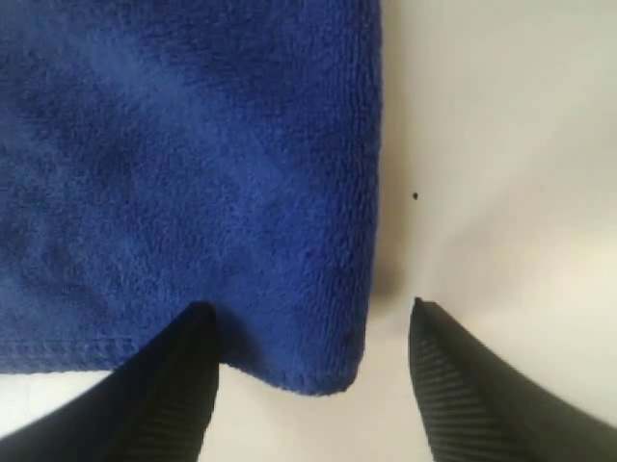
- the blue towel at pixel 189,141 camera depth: 0.114 meters
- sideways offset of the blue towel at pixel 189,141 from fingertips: Left: 0.030 meters
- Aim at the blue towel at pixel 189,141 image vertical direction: Up
